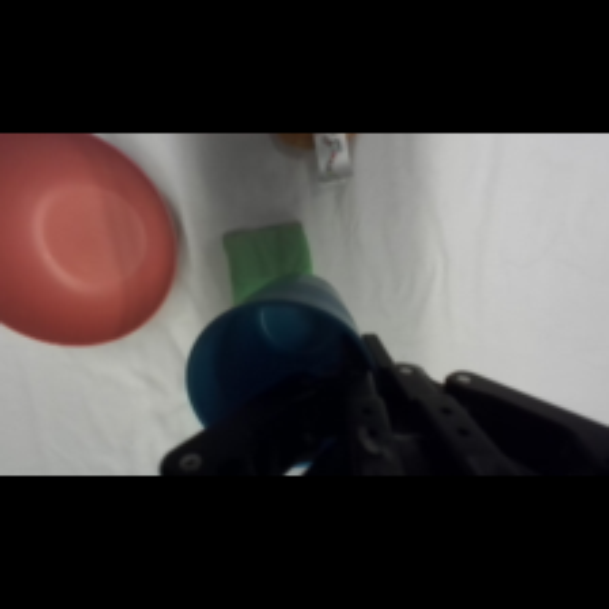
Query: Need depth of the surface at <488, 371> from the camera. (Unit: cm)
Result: 42.8cm.
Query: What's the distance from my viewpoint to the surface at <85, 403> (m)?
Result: 0.363m.
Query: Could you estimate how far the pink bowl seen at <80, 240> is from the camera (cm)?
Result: 31.8cm.
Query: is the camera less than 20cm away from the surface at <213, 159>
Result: No.
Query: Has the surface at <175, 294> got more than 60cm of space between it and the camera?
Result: No.
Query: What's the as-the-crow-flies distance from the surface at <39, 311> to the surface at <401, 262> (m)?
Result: 0.366m.
